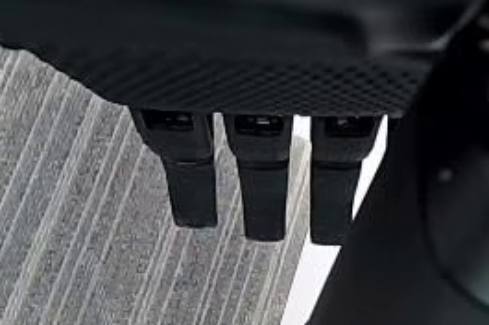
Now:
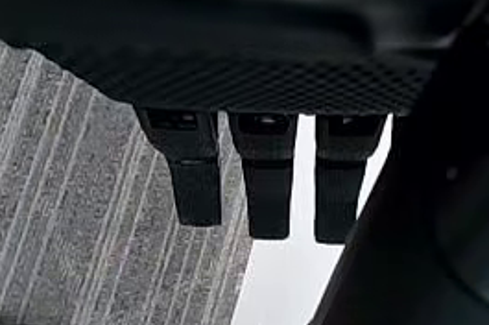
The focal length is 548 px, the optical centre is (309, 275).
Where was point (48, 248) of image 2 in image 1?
[91, 302]
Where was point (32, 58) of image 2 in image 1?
[84, 120]
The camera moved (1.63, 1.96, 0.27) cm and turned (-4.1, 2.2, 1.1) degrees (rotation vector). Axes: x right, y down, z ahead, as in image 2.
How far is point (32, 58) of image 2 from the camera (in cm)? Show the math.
In image 1: (84, 120)
Lens distortion: small
Without the rotation = (84, 120) rotated by (4.1, -2.2, -1.1) degrees = (50, 78)
Shift in y = 78 − 58 = 20 px
Pixels from centre = 78 − 275 = -197 px
Depth = (focal length × move down − pixels from centre × move ahead) / shift = (548 × 1.96 − (-197) × 0.27) / 20 = (1074.08 − (-53.19)) / 20 = 1127.27 / 20 = 56.4 cm
